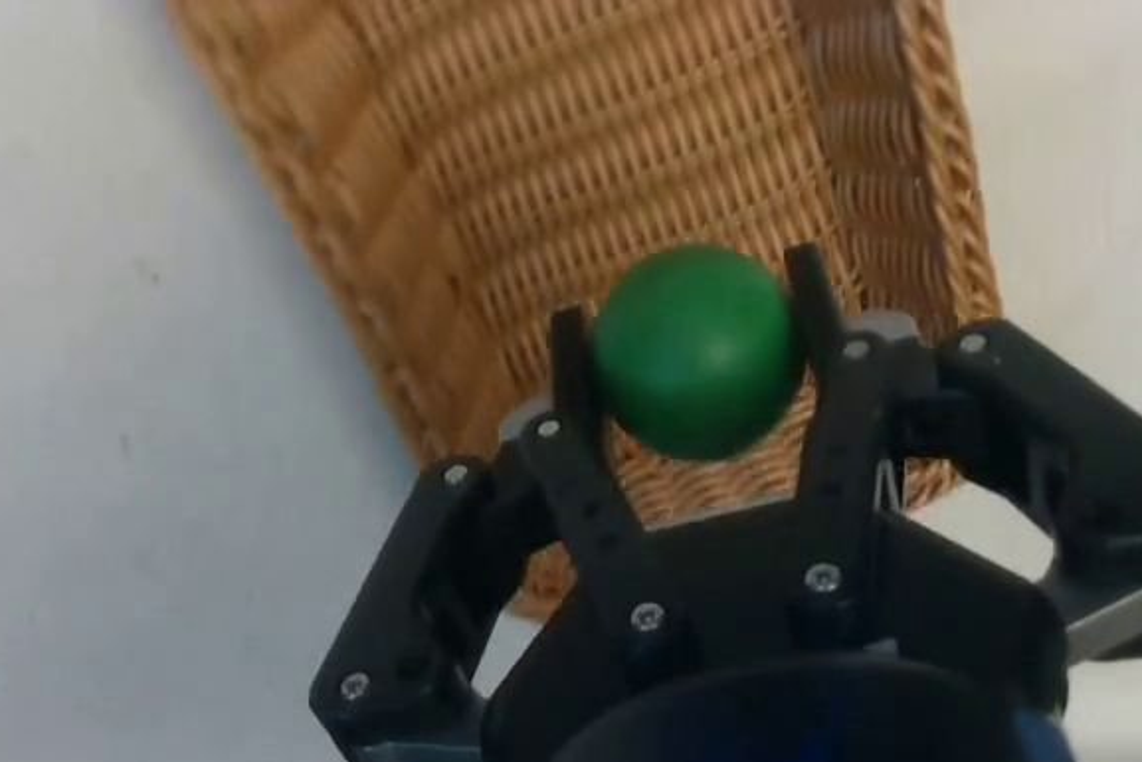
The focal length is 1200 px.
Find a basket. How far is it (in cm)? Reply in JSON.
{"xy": [474, 159], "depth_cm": 38.7}
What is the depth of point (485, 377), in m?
0.421
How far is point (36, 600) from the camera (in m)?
0.484
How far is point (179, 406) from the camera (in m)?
0.441
